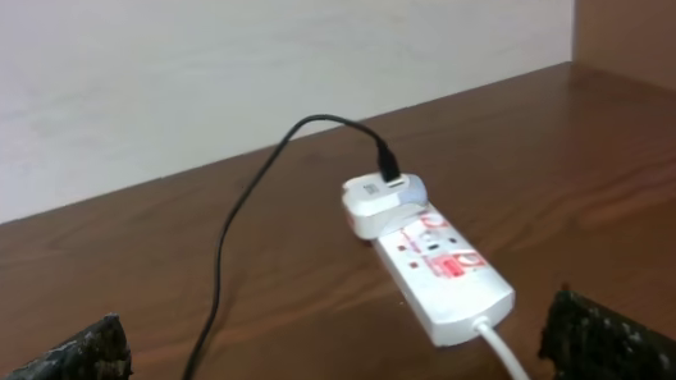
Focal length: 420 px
I need to know which is nearer the camera, the spot at pixel <190, 163> or the spot at pixel <430, 182>.
Options: the spot at pixel <190, 163> | the spot at pixel <430, 182>
the spot at pixel <430, 182>
In terms of depth, which comes first from the camera: the spot at pixel <346, 44> or the spot at pixel <241, 339>?
Options: the spot at pixel <241, 339> | the spot at pixel <346, 44>
the spot at pixel <241, 339>
Quick one: depth of the spot at pixel <649, 86>?
Options: 104.4 centimeters | 56.6 centimeters
56.6 centimeters
Could you estimate how far the spot at pixel <123, 348> is from the camera?
Options: 0.9 centimeters | 4.3 centimeters | 9.3 centimeters | 2.0 centimeters
9.3 centimeters
Are the camera and the spot at pixel <633, 154> separated by more than 83 centimeters?
Options: No | Yes
No
Determine the distance from the spot at pixel <649, 86> to the spot at pixel <241, 339>.
Options: 60.5 centimeters | 37.8 centimeters | 14.7 centimeters | 23.6 centimeters
60.5 centimeters
